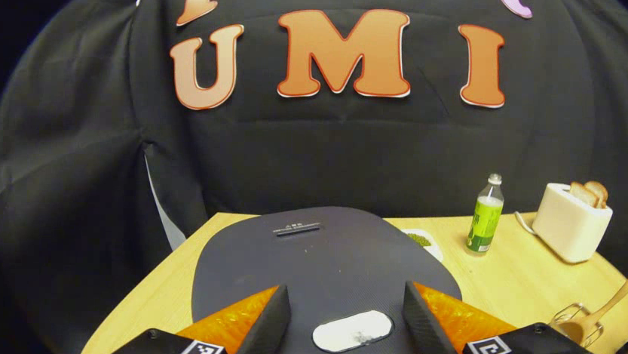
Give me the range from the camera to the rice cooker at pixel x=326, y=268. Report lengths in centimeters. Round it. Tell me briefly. Close to 19 cm.
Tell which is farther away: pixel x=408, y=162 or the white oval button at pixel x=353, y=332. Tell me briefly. Pixel x=408, y=162 is the farther one.
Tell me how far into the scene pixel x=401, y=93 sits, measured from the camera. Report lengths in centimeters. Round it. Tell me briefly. That's 61 cm.
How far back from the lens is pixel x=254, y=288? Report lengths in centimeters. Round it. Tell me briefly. Roughly 17 cm.
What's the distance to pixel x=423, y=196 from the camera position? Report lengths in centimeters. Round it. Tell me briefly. The camera is 70 cm from pixel x=423, y=196.
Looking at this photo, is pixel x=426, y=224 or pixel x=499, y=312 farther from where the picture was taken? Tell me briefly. Pixel x=426, y=224 is farther.
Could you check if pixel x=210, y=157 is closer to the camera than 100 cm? yes
